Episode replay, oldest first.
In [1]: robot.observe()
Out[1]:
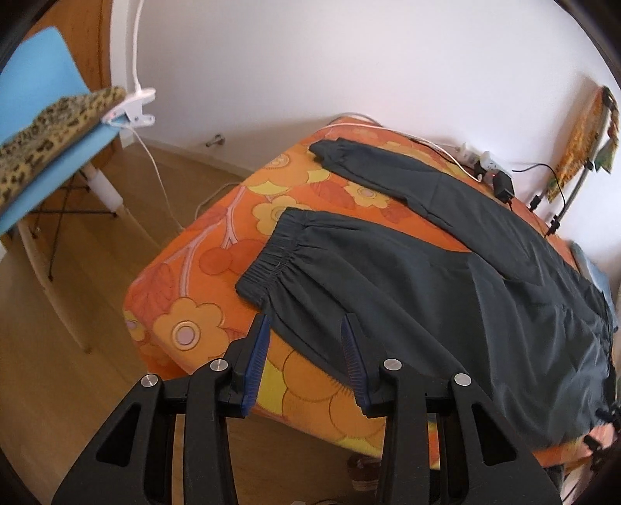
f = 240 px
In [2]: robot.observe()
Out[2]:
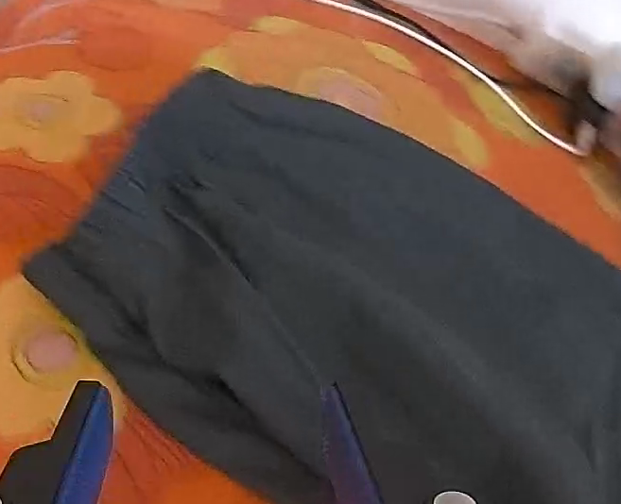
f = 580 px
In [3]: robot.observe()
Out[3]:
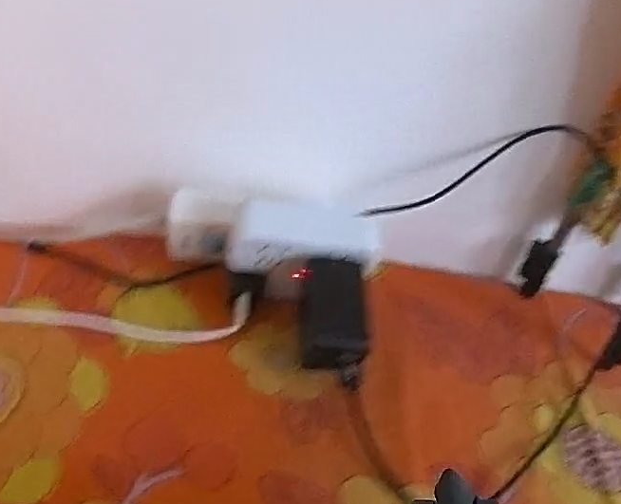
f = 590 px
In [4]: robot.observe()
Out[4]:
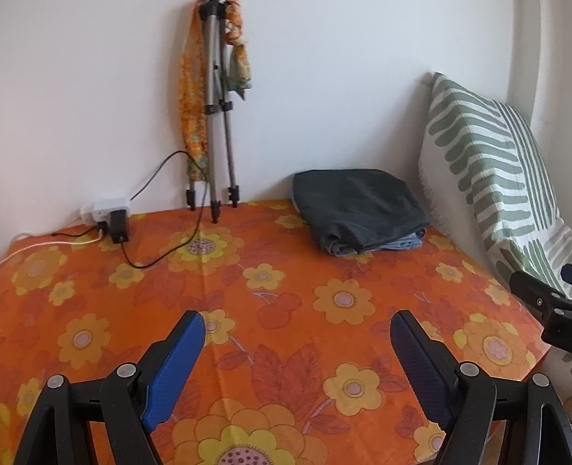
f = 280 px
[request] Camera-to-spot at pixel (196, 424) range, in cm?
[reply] About 23.3cm.
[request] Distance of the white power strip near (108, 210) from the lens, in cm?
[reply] 50.9cm from the camera.
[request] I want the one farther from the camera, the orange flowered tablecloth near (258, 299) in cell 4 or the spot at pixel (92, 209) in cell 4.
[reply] I'd go with the spot at pixel (92, 209) in cell 4.
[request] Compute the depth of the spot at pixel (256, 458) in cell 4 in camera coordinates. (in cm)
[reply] The spot at pixel (256, 458) in cell 4 sits about 20.7cm away.
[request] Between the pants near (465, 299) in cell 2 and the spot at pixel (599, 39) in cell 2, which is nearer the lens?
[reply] That would be the pants near (465, 299) in cell 2.
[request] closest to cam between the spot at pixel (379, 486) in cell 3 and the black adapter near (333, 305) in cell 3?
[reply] Pretty sure it's the spot at pixel (379, 486) in cell 3.
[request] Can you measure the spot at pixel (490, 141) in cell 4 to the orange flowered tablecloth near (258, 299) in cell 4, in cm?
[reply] ~72.2cm
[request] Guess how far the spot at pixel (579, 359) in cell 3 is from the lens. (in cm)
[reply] I'd say 40.2cm.
